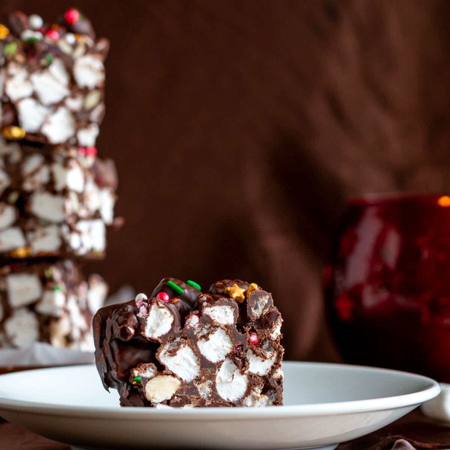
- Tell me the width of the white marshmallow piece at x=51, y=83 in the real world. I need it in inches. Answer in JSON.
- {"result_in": 0.6}
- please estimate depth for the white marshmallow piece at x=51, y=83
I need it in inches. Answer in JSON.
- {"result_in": 13.0}
